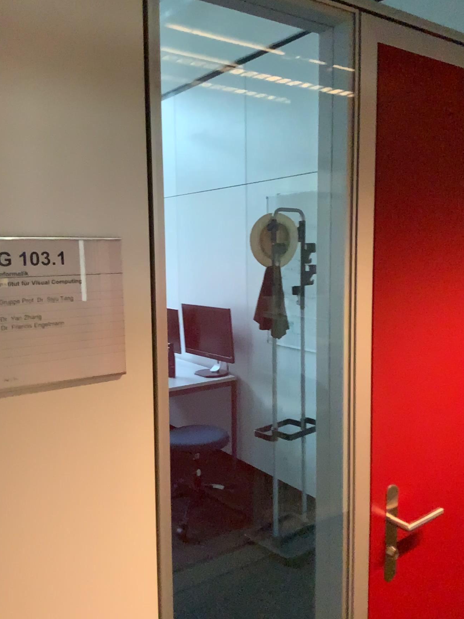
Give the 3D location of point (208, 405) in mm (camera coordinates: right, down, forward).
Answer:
(-183, 741, 4386)

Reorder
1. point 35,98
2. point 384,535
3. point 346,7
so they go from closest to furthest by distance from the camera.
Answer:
1. point 35,98
2. point 346,7
3. point 384,535

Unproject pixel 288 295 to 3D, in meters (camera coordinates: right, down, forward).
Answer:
(0.31, -0.07, 3.10)

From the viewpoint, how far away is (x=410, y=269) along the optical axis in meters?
1.28

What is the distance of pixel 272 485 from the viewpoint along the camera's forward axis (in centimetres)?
400

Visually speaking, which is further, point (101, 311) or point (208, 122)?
point (208, 122)

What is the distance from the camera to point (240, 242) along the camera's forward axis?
13.9 ft

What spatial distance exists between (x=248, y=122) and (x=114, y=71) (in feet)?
11.0

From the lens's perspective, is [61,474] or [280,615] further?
[280,615]

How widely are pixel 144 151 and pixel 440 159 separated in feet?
2.48

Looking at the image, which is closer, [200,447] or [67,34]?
[67,34]

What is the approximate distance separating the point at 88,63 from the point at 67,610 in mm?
825

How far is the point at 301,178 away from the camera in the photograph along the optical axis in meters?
3.58

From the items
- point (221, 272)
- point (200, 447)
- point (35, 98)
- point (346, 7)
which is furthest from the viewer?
point (221, 272)

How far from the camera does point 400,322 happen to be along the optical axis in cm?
128

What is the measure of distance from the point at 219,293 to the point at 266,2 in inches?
138

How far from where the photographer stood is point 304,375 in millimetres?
3723

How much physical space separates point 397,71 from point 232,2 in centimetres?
41

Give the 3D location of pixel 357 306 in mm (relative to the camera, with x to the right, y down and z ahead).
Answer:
(264, -6, 1189)

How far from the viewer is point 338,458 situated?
1248mm

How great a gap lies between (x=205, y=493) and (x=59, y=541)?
2.14 meters

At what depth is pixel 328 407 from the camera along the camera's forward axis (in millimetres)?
1249

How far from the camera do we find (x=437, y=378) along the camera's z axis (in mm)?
1386
